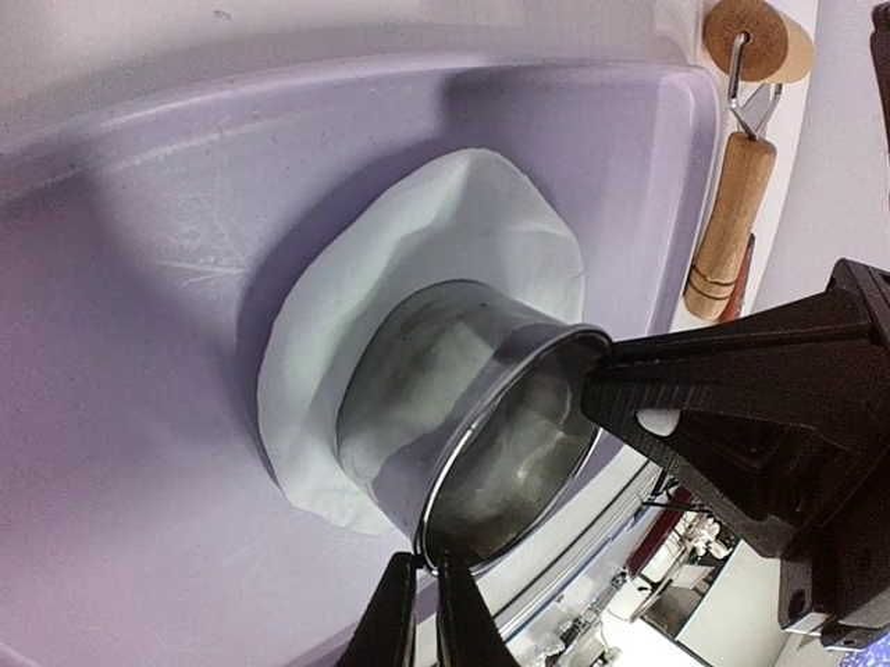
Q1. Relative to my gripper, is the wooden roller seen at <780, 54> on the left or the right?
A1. right

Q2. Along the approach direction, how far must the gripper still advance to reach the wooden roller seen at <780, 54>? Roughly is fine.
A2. 110 millimetres

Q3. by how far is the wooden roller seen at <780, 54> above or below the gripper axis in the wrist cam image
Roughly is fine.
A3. up by 129 millimetres

